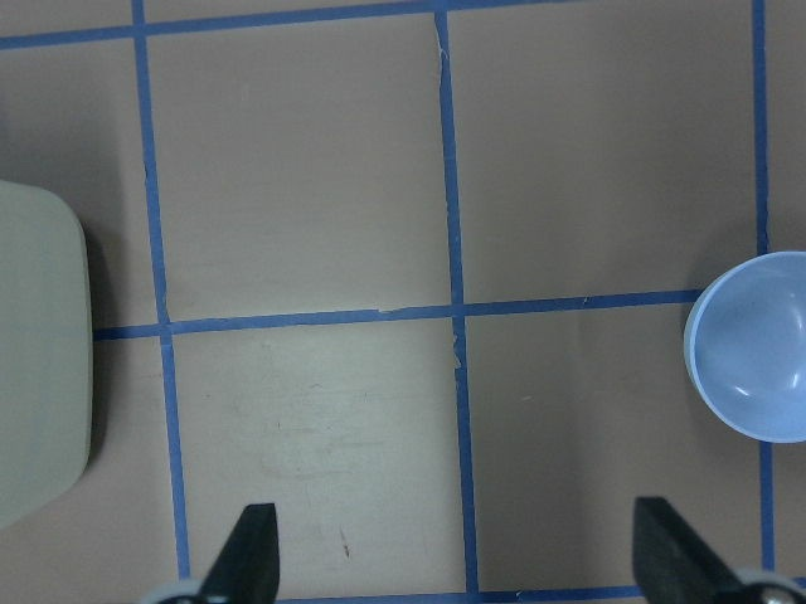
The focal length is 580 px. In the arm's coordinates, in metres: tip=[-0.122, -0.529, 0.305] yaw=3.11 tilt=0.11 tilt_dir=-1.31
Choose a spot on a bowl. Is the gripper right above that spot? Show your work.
Bowl: at (746, 326)
Where the gripper would land: (437, 370)
Offset right in the image ≈ 0.243 m
Offset up in the image ≈ 0.033 m
Image right, in the arm's axes = (cos(yaw), sin(yaw)) = (cos(3.11), sin(3.11)) = (-1.000, 0.032)
Image up, in the arm's axes = (-sin(yaw), cos(yaw)) = (-0.032, -1.000)
Move = offset right × image right + offset up × image up = 0.243 × (-1.000, 0.032) + 0.033 × (-0.032, -1.000) = (-0.244, -0.025) m
Goal = tip + move = (-0.122, -0.529) + (-0.244, -0.025) = (-0.366, -0.554) m
Distance to move = √((-0.244)² + (-0.025)²) = 0.245 m
Lined up (within 0.02 m)? 0.245 ≥ 0.02, so no
